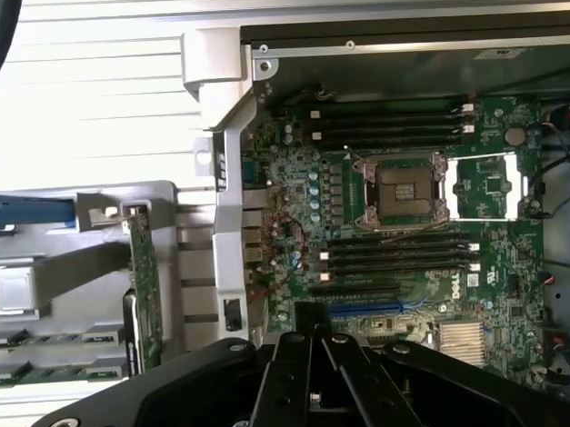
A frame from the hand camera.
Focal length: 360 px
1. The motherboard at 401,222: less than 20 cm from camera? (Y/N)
N.
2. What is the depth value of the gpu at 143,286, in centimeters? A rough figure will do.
31
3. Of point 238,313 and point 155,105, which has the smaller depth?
point 238,313
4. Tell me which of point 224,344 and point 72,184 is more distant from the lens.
point 72,184
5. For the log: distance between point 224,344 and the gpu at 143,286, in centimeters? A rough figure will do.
23
